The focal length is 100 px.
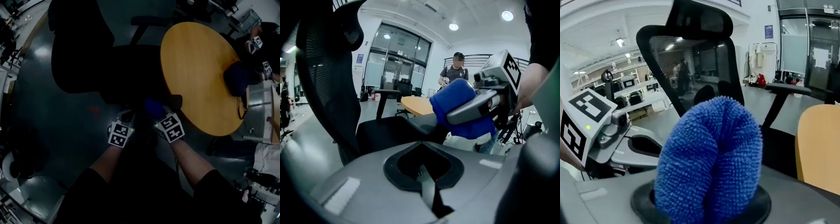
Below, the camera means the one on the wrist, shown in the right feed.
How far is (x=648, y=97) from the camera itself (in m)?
2.351

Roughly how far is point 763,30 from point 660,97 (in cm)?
376.7

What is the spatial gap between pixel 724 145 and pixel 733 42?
468.7cm

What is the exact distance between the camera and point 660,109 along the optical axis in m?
2.361

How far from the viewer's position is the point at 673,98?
322 millimetres

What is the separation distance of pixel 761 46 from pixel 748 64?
0.800 m

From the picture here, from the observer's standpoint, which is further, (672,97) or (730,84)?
(730,84)

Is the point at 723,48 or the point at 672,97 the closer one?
the point at 672,97

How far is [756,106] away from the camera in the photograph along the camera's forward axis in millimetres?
2006

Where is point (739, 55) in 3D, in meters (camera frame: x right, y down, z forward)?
(1.580, -2.266, 3.497)

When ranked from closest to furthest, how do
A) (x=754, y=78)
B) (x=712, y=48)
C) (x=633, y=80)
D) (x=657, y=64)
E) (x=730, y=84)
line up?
(x=657, y=64), (x=712, y=48), (x=730, y=84), (x=633, y=80), (x=754, y=78)

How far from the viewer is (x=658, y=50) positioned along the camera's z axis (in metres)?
0.280

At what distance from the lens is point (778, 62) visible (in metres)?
2.369

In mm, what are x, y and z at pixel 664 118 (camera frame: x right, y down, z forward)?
(-761, 139, 2067)

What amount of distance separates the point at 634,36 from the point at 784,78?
5.796 meters

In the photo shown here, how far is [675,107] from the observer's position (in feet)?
1.053

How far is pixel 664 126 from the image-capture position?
1.785 metres

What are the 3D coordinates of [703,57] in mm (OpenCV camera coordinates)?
(13, -242, 404)

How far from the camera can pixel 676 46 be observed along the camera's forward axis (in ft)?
1.063

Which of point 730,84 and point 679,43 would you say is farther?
point 730,84

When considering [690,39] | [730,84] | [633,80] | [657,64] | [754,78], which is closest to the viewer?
[657,64]

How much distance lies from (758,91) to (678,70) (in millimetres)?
3144

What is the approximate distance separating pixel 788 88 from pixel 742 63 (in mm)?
3891
